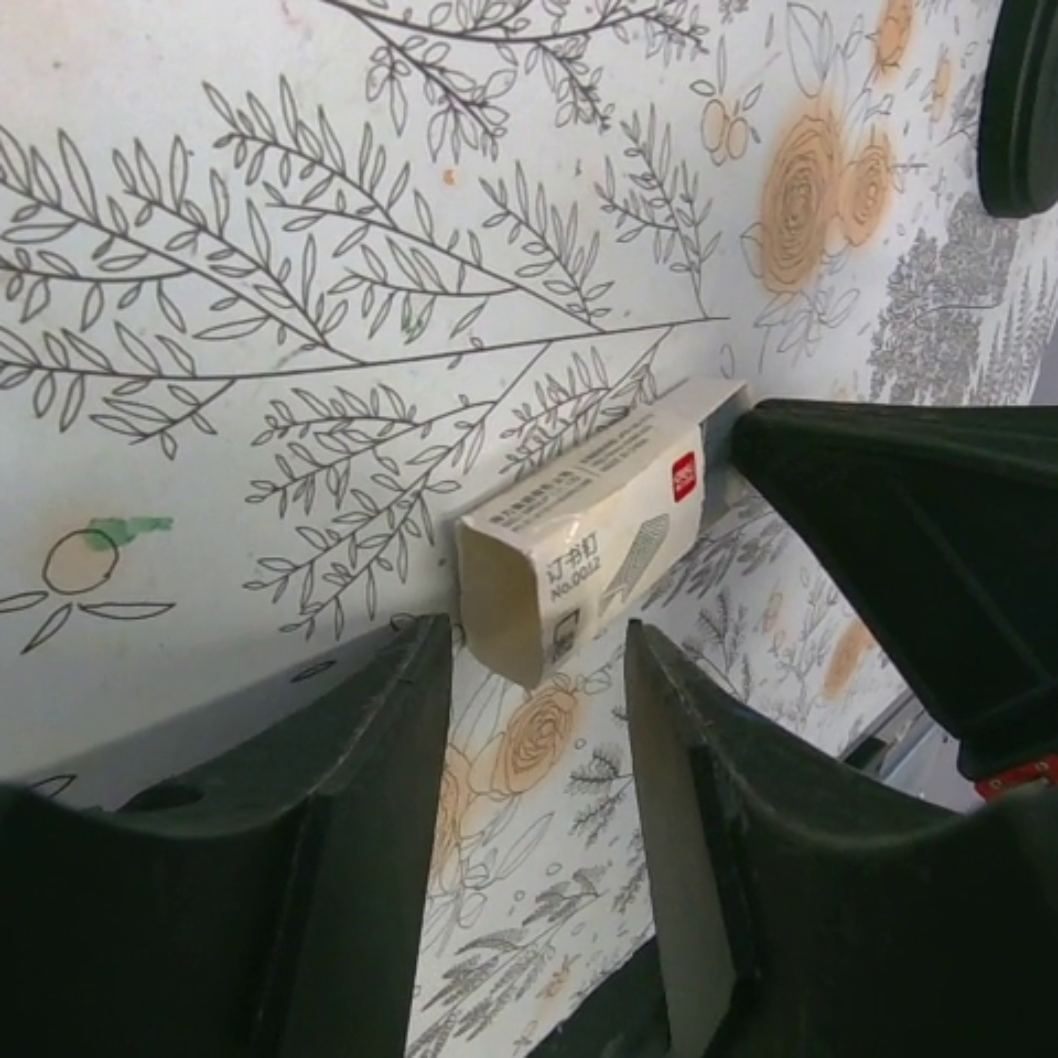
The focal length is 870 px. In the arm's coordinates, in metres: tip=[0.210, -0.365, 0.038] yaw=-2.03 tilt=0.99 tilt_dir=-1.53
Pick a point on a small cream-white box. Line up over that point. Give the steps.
Small cream-white box: pixel (589, 530)
Going straight down, the gripper lands at: (536, 641)
Gap right in the picture ≈ 0.011 m
Gap up in the picture ≈ 0.018 m
Picture right, in the arm's axes = (cos(yaw), sin(yaw)) = (cos(-2.03), sin(-2.03)) = (-0.443, -0.896)
Picture up, in the arm's axes = (-sin(yaw), cos(yaw)) = (0.896, -0.443)
Move = gap right * picture right + gap up * picture up = 0.011 * (-0.443, -0.896) + 0.018 * (0.896, -0.443) = (0.011, -0.018) m
Goal = tip + move = (0.210, -0.365) + (0.011, -0.018) = (0.221, -0.383) m
Length of the move = sqrt(0.011^2 + (-0.018)^2) = 0.021 m
Lined up already (within 0.02 m)? 0.021 >= 0.02, so no
